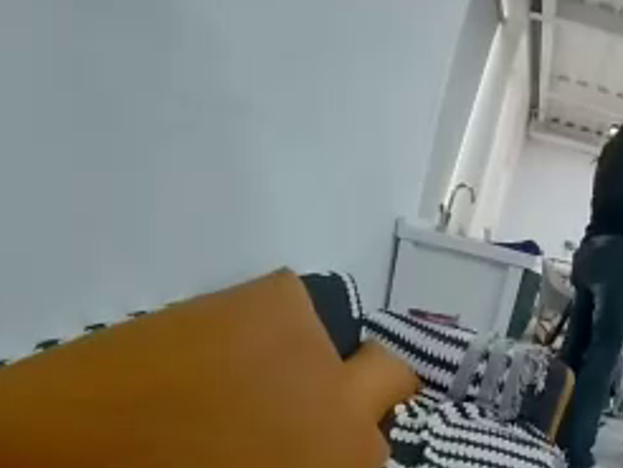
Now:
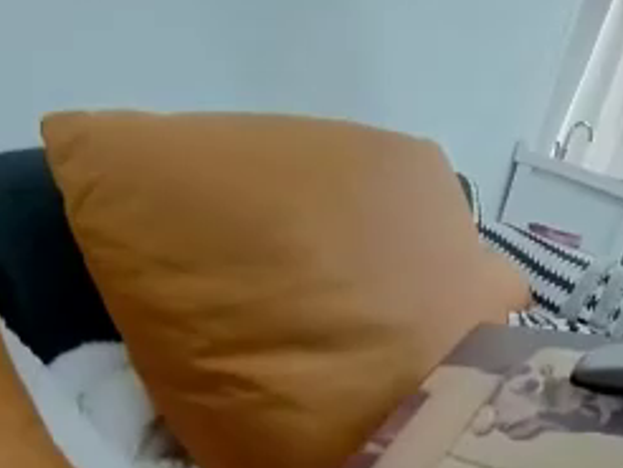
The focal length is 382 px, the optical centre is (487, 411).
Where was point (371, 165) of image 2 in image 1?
[217, 344]
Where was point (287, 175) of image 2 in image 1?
[135, 394]
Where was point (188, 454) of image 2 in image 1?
out of view
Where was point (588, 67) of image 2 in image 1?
[471, 118]
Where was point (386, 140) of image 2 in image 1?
[232, 304]
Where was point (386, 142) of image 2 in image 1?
[232, 307]
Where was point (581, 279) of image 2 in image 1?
[463, 359]
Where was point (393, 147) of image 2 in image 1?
[241, 309]
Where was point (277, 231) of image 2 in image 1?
[135, 455]
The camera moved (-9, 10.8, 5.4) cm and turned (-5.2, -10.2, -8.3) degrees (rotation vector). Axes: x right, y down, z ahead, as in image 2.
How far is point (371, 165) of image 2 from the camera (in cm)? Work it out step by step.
Match in image 1: (217, 344)
Lens distortion: too large to triangulate
Depth ≈ 34.6 cm
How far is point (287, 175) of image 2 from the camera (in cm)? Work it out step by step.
Match in image 1: (135, 394)
Lens distortion: too large to triangulate
Depth ≈ 26.1 cm
